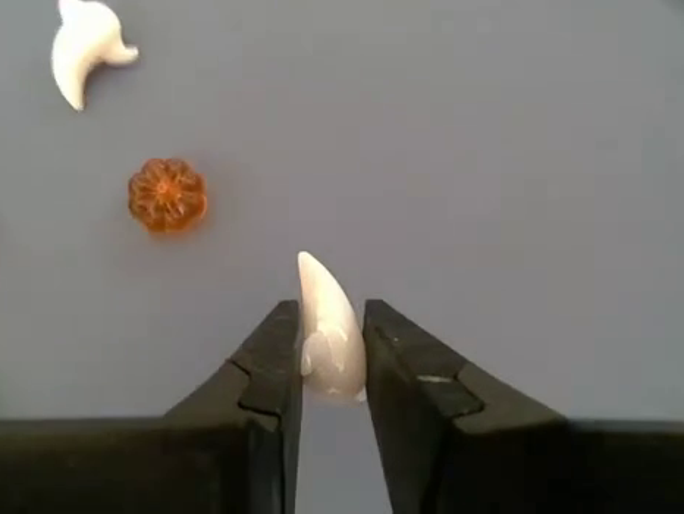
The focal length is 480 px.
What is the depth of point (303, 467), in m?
0.139
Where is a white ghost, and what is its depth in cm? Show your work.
Position in the image: (88, 44)
Edge pixels: (51, 66), (112, 10)
Span in pixels = sqrt((112 - 51)**2 + (66 - 10)**2) = 83 px
Physical span ~ 2.5 cm
Distance = focal length * physical span / span in pixels = 480 * 2.5 / 83 = 14.5 cm
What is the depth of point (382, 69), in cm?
16.0
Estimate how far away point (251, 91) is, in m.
0.155
